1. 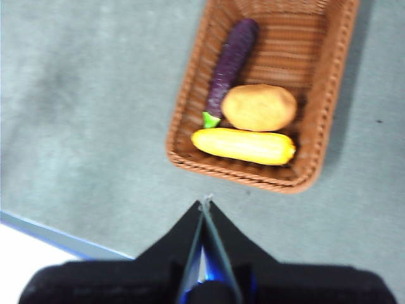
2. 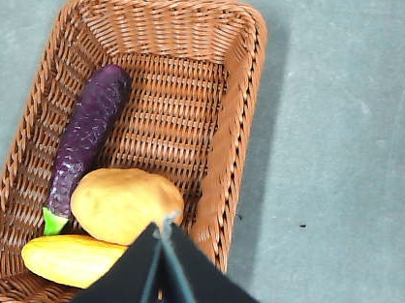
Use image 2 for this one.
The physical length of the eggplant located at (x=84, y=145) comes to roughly 0.140 m.
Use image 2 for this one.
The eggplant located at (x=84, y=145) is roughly 0.036 m across.
